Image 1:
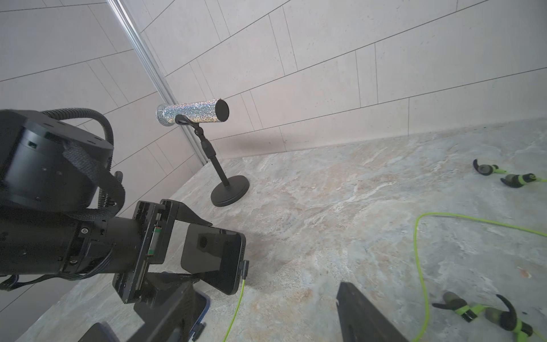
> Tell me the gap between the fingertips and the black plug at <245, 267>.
14.6cm
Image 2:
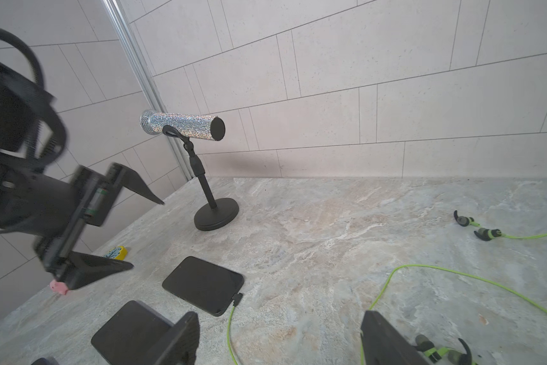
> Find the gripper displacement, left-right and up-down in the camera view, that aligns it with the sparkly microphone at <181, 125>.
left: 19.3cm, up: 1.8cm
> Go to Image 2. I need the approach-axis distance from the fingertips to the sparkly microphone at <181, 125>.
36.5cm
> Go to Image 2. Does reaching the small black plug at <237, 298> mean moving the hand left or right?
left
